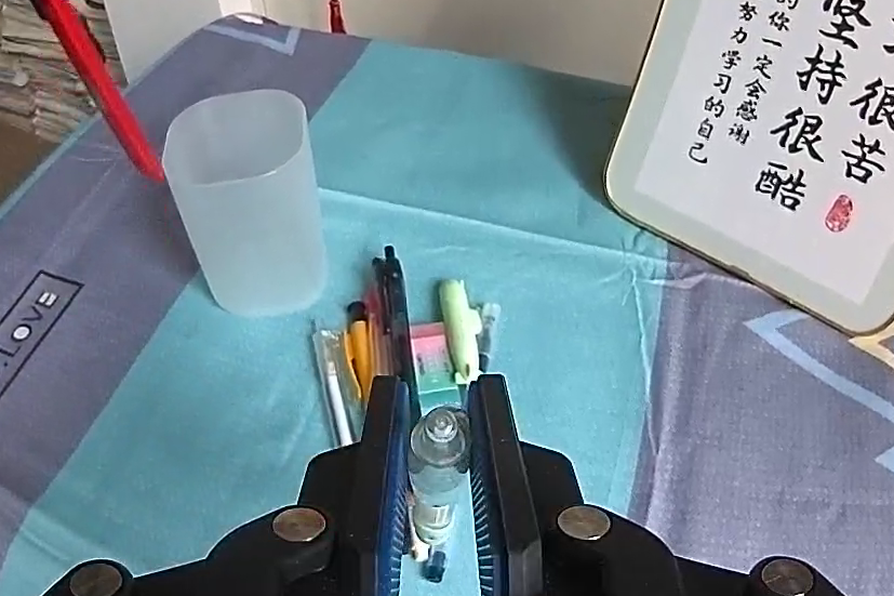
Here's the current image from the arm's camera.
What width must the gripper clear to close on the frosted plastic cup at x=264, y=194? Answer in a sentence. The real width of the frosted plastic cup at x=264, y=194 is roughly 6.6 cm.
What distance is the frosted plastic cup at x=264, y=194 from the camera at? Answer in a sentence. The distance between the lens and the frosted plastic cup at x=264, y=194 is 28.4 cm.
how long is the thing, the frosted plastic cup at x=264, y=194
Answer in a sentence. The longest measurement of the frosted plastic cup at x=264, y=194 is around 11.4 cm.
